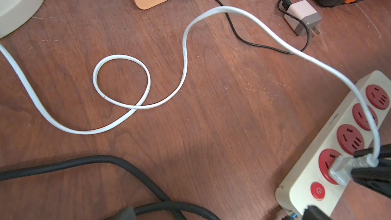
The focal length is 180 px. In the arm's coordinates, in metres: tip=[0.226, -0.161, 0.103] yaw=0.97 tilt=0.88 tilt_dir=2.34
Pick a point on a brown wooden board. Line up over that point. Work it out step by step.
Brown wooden board: pixel (218, 112)
Where the gripper would land: (199, 201)
Gap right in the image: about 0.018 m
Gap up in the image: about 0.090 m
Image right, in the arm's axes = (cos(yaw), sin(yaw)) = (cos(0.97), sin(0.97)) = (0.565, 0.825)
Image up, in the arm's axes = (-sin(yaw), cos(yaw)) = (-0.825, 0.565)
Move = gap right * image right + gap up * image up = 0.018 * (0.565, 0.825) + 0.090 * (-0.825, 0.565) = (-0.064, 0.066) m
Goal = tip + move = (0.226, -0.161) + (-0.064, 0.066) = (0.162, -0.095) m
Length of the move = sqrt((-0.064)^2 + 0.066^2) = 0.092 m
Lined up already (within 0.02 m)? 0.092 >= 0.02, so no
